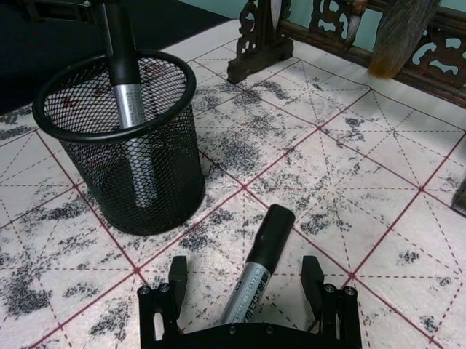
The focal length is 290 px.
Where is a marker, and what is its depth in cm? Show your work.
Position in the image: (271, 239)
Edges: (246, 263), (272, 273)
Size in the image = √((272 - 246)² + (273 - 263)²) = 28 px
Actual size ≈ 1.7 cm
Distance = focal length · actual size / size in the image = 290 · 1.7 / 28 = 17.6 cm
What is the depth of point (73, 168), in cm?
25.3
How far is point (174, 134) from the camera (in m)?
0.16
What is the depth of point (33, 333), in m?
0.17
